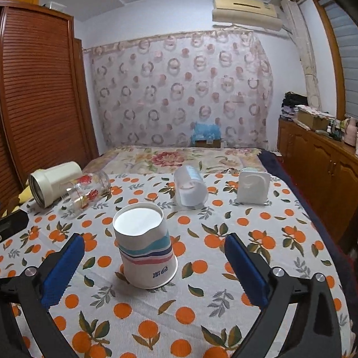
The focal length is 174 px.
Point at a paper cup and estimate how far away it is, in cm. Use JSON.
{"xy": [146, 248], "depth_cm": 15.9}
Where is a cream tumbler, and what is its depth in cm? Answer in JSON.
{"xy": [54, 183], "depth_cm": 36.1}
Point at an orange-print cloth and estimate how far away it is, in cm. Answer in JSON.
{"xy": [211, 320], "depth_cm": 13.4}
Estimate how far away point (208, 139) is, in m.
1.896
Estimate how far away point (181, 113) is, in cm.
198.8
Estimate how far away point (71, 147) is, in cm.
120.7
